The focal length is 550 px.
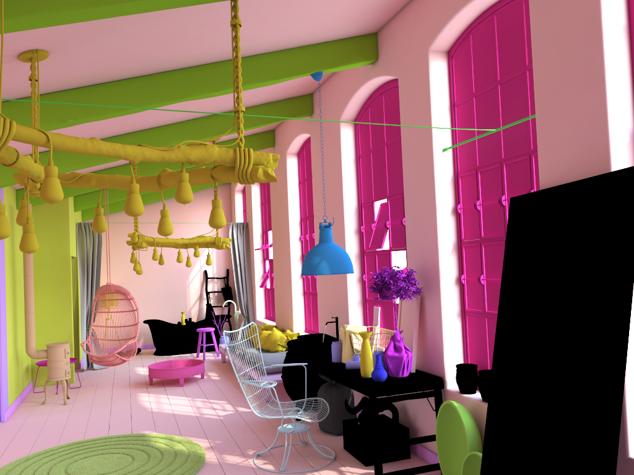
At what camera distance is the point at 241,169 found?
10.1 feet

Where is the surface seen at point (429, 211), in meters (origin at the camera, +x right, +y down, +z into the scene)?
(0.97, -0.28, 4.74)

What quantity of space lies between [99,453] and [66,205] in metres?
5.11

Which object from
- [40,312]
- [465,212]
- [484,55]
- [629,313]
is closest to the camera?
[629,313]

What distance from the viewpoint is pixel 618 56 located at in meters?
3.03

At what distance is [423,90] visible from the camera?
4770 mm

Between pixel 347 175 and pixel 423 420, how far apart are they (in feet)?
9.86

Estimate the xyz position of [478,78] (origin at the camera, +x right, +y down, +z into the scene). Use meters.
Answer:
(1.29, -1.32, 4.40)

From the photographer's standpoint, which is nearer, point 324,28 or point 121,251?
point 324,28

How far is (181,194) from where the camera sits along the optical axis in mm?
3006

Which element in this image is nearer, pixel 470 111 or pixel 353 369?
pixel 470 111

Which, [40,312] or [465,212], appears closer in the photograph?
[465,212]

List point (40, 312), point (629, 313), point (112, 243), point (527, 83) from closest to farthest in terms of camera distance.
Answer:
point (629, 313) → point (527, 83) → point (40, 312) → point (112, 243)

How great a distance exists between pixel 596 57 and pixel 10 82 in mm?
3987

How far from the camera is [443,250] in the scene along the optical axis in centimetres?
465

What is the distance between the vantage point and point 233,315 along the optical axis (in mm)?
13257

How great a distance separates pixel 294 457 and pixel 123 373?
5628 millimetres

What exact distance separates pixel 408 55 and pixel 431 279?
2.04 m

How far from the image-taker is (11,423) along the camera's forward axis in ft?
22.2

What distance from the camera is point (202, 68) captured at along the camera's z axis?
499 cm

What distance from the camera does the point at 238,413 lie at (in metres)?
6.76

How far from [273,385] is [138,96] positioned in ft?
9.07

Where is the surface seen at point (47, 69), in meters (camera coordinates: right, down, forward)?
(-2.00, -1.29, 4.07)
